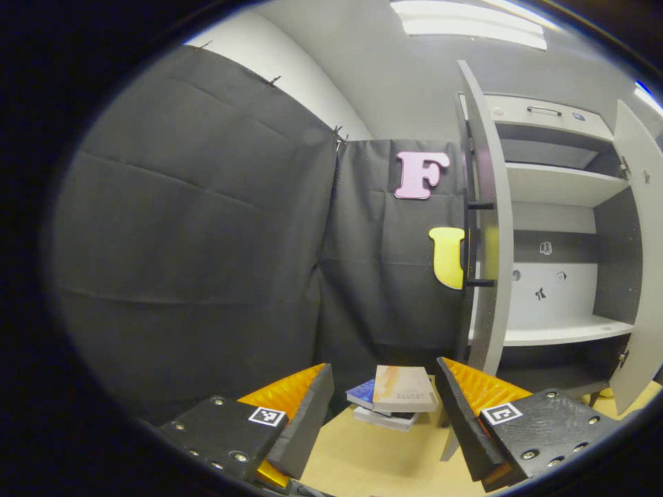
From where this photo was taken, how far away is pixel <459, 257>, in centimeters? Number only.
81.6

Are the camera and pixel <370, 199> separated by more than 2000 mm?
no

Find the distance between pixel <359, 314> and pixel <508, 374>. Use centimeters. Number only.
68.9

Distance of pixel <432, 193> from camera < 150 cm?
yes

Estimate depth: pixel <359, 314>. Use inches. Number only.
37.9

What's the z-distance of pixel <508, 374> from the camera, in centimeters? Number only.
44.4

